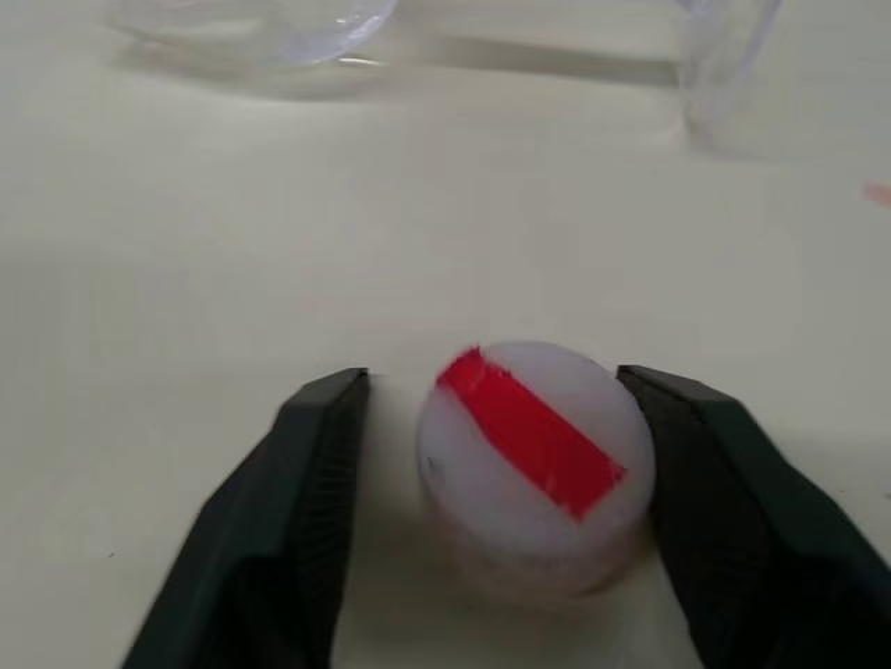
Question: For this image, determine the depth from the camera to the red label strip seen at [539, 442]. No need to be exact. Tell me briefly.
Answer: Roughly 3 inches from the viewpoint.

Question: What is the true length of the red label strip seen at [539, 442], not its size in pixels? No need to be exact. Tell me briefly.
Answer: It's 1 inch long.

